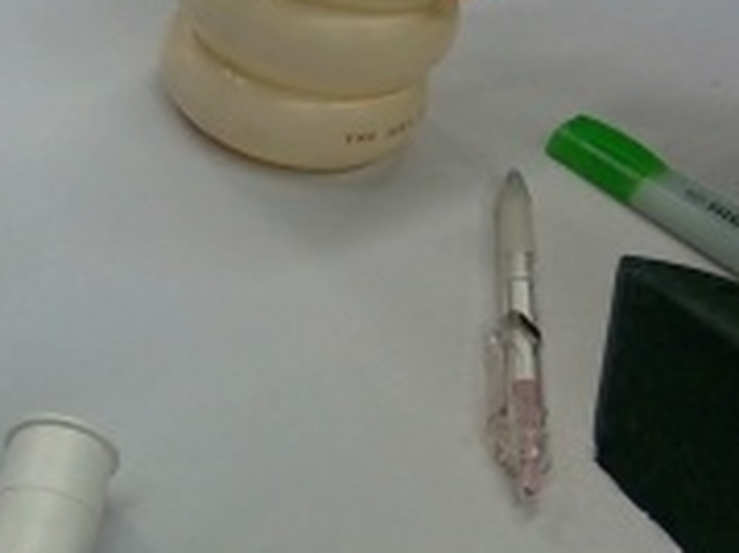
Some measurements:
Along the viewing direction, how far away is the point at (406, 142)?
About 35.8 cm
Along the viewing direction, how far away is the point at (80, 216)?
About 27.1 cm
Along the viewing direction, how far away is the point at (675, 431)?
About 9.3 cm
